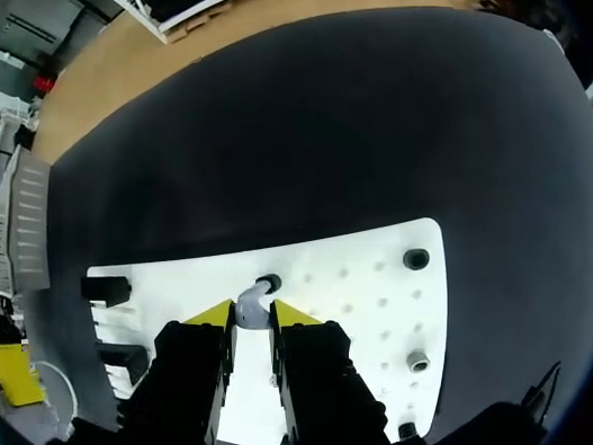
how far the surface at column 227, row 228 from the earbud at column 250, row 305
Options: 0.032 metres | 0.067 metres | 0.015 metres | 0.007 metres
0.067 metres

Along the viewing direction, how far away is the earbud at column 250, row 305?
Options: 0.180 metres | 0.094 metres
0.094 metres

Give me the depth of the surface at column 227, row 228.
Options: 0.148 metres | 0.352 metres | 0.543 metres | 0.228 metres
0.148 metres

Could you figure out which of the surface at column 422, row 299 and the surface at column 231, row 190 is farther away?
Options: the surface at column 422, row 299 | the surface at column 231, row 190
the surface at column 231, row 190

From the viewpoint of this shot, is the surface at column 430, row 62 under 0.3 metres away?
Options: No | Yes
Yes

